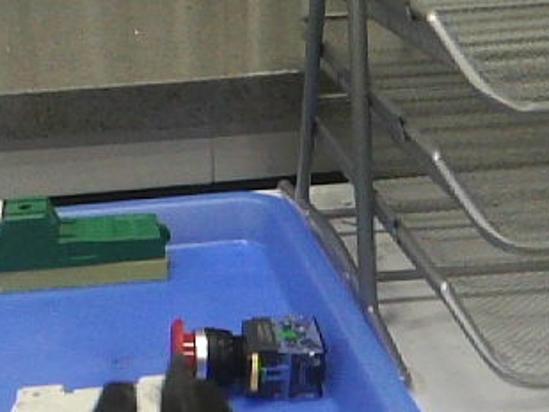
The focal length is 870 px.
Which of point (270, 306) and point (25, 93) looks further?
point (25, 93)

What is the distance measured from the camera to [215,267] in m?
0.574

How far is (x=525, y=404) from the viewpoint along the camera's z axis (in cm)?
44.4

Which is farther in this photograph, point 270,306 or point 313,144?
point 313,144

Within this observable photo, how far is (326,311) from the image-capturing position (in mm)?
474

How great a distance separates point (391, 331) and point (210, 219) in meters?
0.159

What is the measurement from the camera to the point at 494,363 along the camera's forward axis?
0.391m

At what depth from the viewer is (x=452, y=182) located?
397 millimetres

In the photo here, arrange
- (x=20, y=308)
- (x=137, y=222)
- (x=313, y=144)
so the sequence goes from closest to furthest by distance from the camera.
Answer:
(x=20, y=308)
(x=137, y=222)
(x=313, y=144)

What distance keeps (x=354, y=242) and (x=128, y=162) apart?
0.193 metres

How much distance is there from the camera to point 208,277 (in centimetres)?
56.0

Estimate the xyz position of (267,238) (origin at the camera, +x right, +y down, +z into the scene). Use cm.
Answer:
(-0.5, 2.2, 59.2)

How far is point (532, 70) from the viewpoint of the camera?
16.84 inches

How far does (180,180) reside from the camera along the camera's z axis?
2.280 ft

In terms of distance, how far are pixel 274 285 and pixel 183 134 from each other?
17.8 centimetres

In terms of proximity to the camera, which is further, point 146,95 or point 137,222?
point 146,95

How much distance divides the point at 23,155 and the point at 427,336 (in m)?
0.336

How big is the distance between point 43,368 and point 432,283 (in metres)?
0.209

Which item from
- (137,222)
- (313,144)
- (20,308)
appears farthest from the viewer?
(313,144)

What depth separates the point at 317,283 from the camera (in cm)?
49.6

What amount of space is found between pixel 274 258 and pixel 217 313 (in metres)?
0.069

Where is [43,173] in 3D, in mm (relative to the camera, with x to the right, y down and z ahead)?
(-180, -26, 666)

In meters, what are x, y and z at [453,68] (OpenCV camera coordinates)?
(0.076, -0.059, 0.391)
